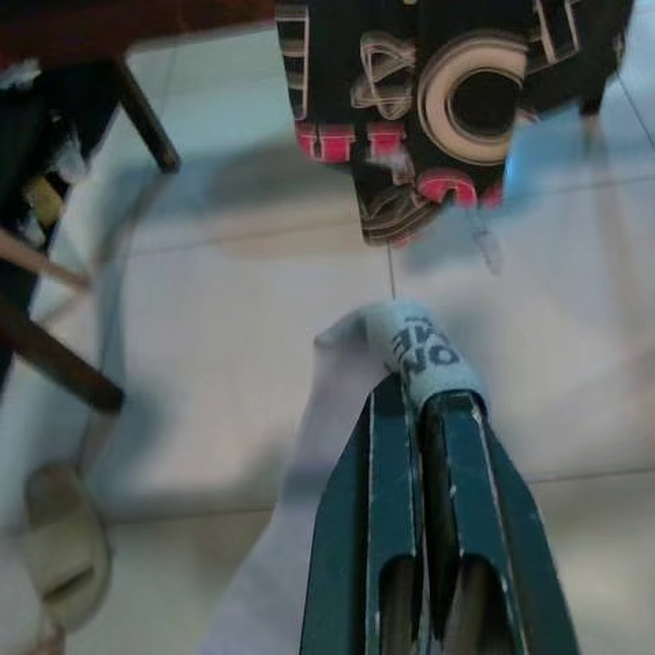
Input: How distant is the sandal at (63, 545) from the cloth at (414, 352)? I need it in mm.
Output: 920mm or so.
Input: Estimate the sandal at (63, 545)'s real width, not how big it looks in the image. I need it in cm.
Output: Best guess: 11.8cm.
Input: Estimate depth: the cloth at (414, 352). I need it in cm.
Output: Around 9.6cm.
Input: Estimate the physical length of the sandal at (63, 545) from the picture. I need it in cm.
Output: Roughly 25.6cm at its longest.
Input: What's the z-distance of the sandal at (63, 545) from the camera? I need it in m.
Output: Its depth is about 0.811m.
